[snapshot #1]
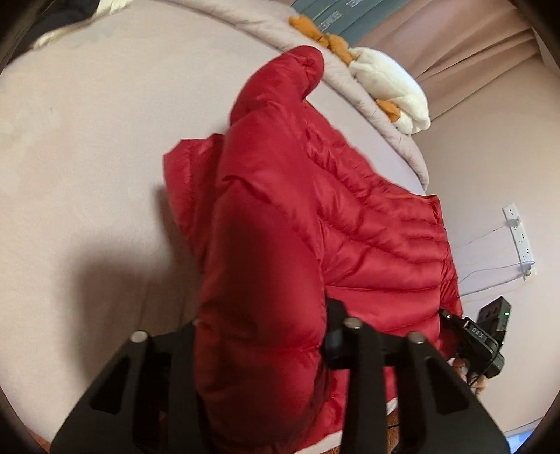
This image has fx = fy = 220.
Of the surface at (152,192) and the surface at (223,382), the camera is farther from the surface at (152,192).
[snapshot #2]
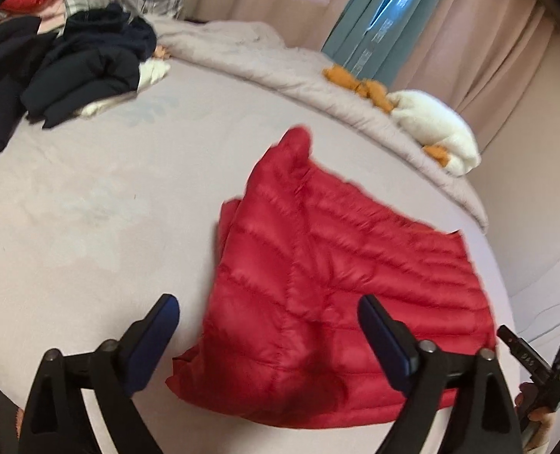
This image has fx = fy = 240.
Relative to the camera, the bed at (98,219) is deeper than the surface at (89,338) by 6.6 cm.
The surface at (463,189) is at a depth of 74.8 cm.
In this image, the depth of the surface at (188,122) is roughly 36.3 cm.
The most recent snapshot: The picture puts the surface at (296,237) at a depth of 17.4 cm.
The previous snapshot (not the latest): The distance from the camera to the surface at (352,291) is 15.0 cm.
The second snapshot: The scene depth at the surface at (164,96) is 39.3 cm.
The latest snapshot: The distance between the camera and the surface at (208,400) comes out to 10.0 cm.
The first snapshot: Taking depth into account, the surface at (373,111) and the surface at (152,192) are 76.6 cm apart.
